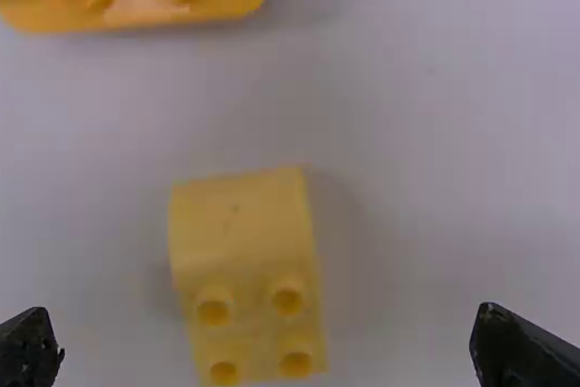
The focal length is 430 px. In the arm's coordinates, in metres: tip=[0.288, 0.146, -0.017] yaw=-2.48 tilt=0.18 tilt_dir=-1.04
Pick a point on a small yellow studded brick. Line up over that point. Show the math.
Small yellow studded brick: pixel (247, 273)
Where the gripper would land: (264, 330)
Error right in the image ≈ -0.003 m
Error up in the image ≈ 0.015 m
Image right, in the arm's axes = (cos(yaw), sin(yaw)) = (cos(-2.48), sin(-2.48)) = (-0.789, -0.614)
Image up, in the arm's axes = (-sin(yaw), cos(yaw)) = (0.614, -0.789)
Move = error right · image right + error up · image up = -0.003 · (-0.789, -0.614) + 0.015 · (0.614, -0.789) = (0.012, -0.010) m
Target = tip + move = (0.288, 0.146) + (0.012, -0.010) = (0.300, 0.136) m
Distance to move = √(0.012² + (-0.010)²) = 0.016 m
Lined up to begin with (within 0.02 m)? 0.016 < 0.02, so yes
